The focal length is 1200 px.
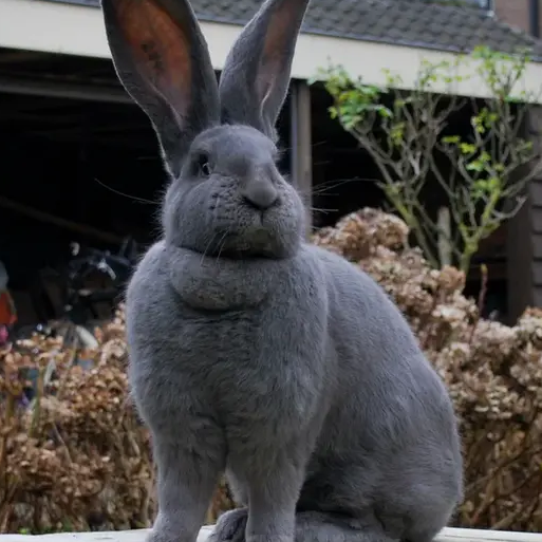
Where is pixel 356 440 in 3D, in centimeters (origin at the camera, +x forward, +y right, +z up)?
(198, 14, -28)

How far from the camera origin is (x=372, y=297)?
2061mm

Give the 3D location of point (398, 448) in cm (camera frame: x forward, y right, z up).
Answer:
(200, 21, -30)

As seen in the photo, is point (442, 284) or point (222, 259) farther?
point (442, 284)

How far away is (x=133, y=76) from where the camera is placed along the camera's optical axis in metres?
1.88

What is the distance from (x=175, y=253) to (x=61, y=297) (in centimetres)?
674

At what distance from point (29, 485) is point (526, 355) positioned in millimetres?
1462

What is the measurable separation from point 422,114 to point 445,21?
2.54 m

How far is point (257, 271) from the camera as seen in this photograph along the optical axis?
5.83 feet

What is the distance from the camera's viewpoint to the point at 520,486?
3571mm

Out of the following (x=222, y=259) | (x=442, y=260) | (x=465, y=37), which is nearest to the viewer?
(x=222, y=259)

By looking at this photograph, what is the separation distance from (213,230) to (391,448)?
522 millimetres

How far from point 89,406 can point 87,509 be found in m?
0.48

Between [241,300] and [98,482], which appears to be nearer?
[241,300]

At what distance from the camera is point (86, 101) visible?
7.12 m

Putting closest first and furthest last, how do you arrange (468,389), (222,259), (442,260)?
(222,259)
(468,389)
(442,260)

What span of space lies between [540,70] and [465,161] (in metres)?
0.76

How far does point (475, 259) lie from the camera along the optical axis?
8636mm

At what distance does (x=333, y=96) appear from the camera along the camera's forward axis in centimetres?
698

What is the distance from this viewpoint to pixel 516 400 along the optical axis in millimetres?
3374

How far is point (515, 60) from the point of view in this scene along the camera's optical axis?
6783 mm

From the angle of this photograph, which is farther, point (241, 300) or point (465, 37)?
point (465, 37)

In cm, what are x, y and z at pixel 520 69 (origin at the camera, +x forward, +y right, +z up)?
(672, 139, 112)
